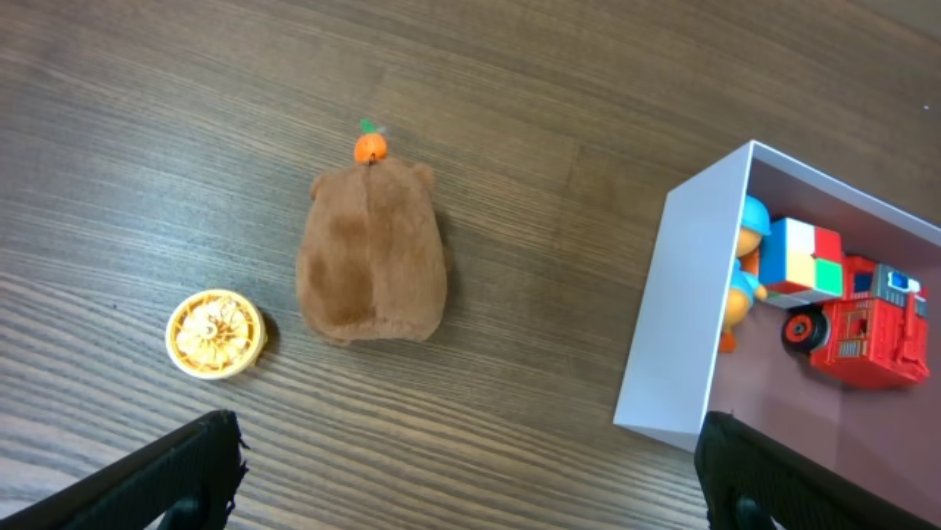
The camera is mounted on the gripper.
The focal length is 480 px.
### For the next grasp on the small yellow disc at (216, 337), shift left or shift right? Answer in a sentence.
Aligning the TCP with the small yellow disc at (216, 337) requires a shift to the left.

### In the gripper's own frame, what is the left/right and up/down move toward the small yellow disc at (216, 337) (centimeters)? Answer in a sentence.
To center the small yellow disc at (216, 337) on the tool axis, the gripper moves 14.5 cm to the left and 8.3 cm down.

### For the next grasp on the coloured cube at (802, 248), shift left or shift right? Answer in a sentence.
Aligning the TCP with the coloured cube at (802, 248) requires a shift to the right.

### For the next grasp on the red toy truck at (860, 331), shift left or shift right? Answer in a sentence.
Aligning the TCP with the red toy truck at (860, 331) requires a shift to the right.

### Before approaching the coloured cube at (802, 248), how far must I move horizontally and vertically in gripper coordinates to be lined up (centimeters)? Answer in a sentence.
In the tool frame, pointing the fingers straight at the coloured cube at (802, 248) calls for a shift of 23.5 cm to the right and 6.4 cm down.

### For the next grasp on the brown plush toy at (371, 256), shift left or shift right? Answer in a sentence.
Aligning the TCP with the brown plush toy at (371, 256) requires a shift to the left.

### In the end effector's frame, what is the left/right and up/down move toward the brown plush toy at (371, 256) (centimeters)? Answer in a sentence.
In the end effector's frame, pointing the fingers straight at the brown plush toy at (371, 256) calls for a shift of 5.1 cm to the left and 3.2 cm down.

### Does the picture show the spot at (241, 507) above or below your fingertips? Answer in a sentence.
In the picture, the spot at (241, 507) is below the fingertips.

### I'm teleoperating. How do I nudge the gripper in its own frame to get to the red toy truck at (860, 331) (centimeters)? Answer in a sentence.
In the gripper's own frame, the offset from the fingertips to the red toy truck at (860, 331) is 26.6 cm to the right, 11.0 cm down and 20.0 cm forward.

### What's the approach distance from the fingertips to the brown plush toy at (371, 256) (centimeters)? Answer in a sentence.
The along-axis distance from the fingertips to the brown plush toy at (371, 256) works out to 15.2 cm.

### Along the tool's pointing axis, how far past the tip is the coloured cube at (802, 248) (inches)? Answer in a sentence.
Only counting the approach direction, the coloured cube at (802, 248) is forward of the fingertip plane by 9.4 in.

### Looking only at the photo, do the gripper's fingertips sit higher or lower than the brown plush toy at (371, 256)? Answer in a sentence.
The gripper's fingertips are lower in the photo.

